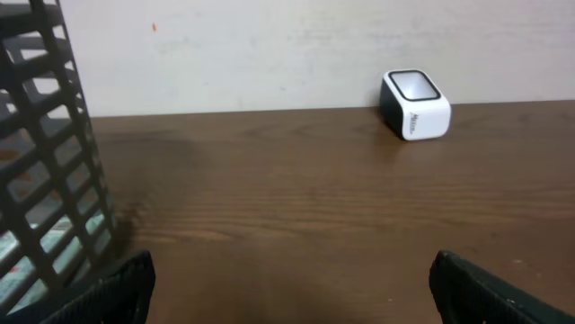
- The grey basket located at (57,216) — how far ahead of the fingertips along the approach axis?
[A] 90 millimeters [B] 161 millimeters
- [A]
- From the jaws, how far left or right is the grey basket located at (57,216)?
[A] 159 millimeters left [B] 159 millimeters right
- [A]
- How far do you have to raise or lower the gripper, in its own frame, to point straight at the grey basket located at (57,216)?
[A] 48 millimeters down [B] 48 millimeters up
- [A]
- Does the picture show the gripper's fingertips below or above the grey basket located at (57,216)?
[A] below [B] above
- [A]
